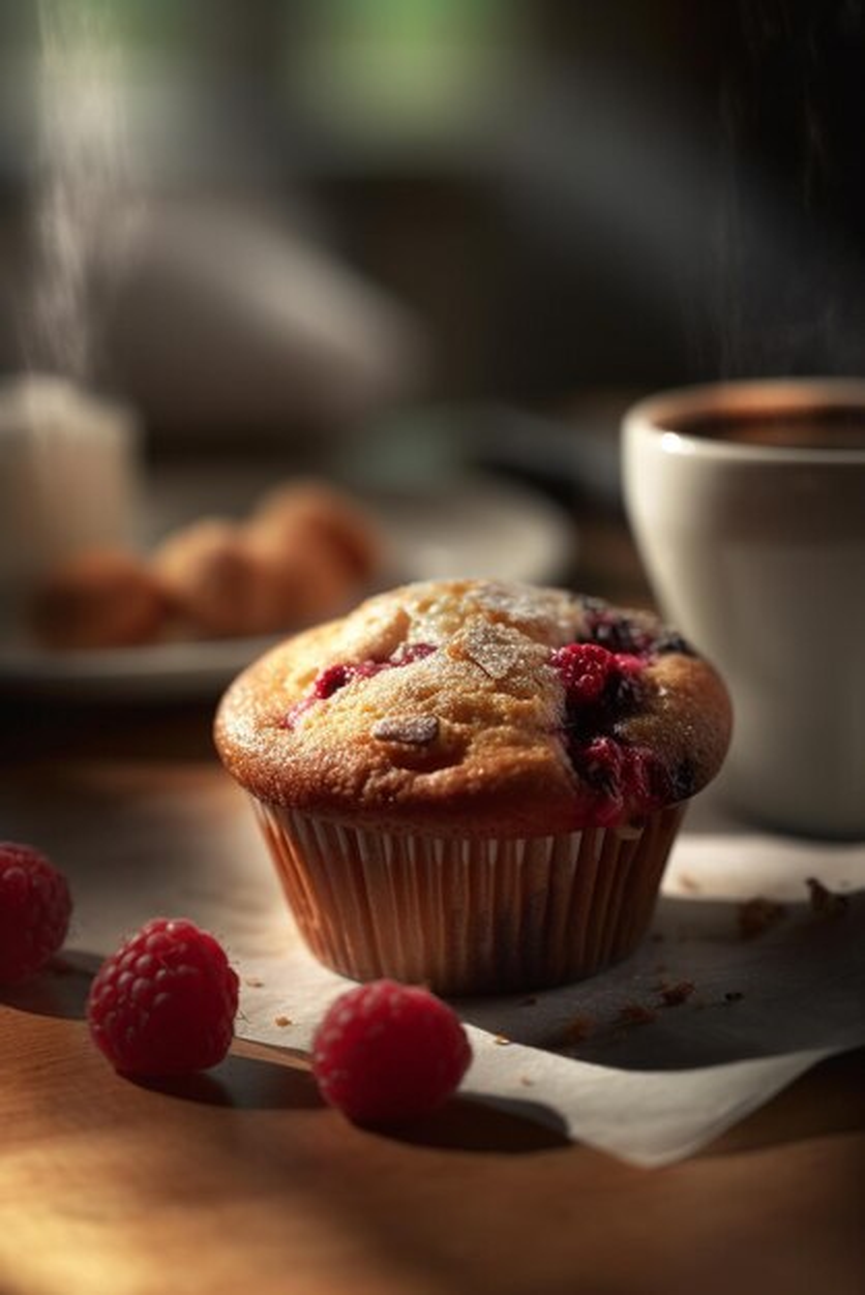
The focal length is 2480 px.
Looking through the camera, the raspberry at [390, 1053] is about 32.0 centimetres away.
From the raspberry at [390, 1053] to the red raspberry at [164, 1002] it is 3.3 centimetres.
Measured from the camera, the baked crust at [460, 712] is 35.6 centimetres away.
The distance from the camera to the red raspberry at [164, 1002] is 33.2 centimetres.
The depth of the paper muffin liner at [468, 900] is 35.7 centimetres.
